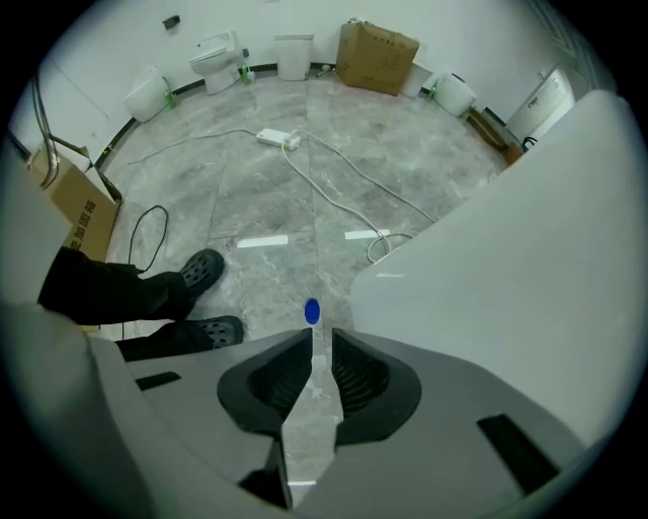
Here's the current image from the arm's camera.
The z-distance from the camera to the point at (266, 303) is 452mm.
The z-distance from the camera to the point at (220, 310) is 428mm.
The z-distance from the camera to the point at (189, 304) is 399mm.
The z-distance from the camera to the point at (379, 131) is 768mm.
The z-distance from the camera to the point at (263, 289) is 462mm.
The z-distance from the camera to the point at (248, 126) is 687mm.
